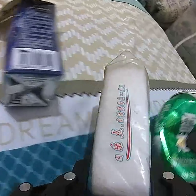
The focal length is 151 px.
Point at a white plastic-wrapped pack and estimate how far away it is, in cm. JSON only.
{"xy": [123, 133], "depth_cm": 8.5}
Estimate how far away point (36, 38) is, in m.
0.097
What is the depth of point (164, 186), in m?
0.072
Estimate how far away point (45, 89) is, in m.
0.111
